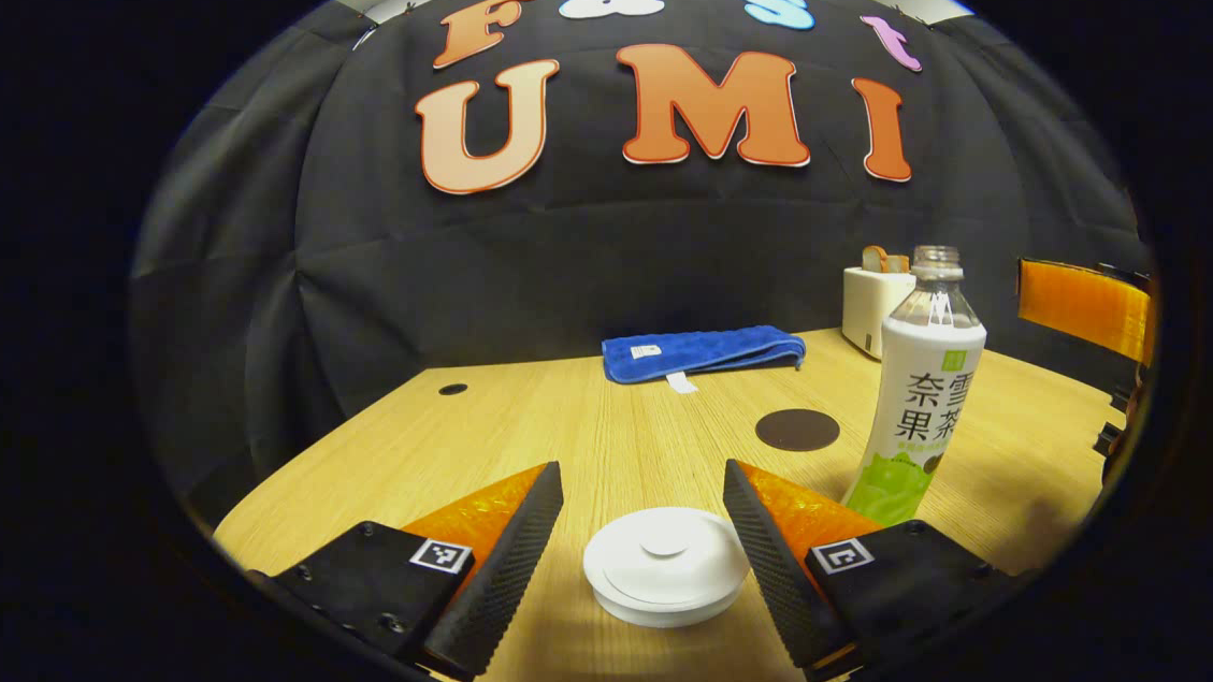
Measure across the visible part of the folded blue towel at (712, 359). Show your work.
Actual span ≈ 34.8 cm
Edge pixels: (604, 368), (804, 352)
Span in the image = sqrt((804 - 604)^2 + (368 - 352)^2) = 201 px
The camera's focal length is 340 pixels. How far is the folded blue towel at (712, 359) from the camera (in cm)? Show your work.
Depth = focal length * actual span / span in the image = 340 * 34.8 / 201 = 58.9 cm
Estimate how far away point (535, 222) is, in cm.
60.8
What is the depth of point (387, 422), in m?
0.414
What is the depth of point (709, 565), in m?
0.125
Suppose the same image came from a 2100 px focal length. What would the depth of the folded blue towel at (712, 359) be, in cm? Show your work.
Depth = focal length * actual span / span in the image = 2100 * 34.8 / 201 = 363.6 cm
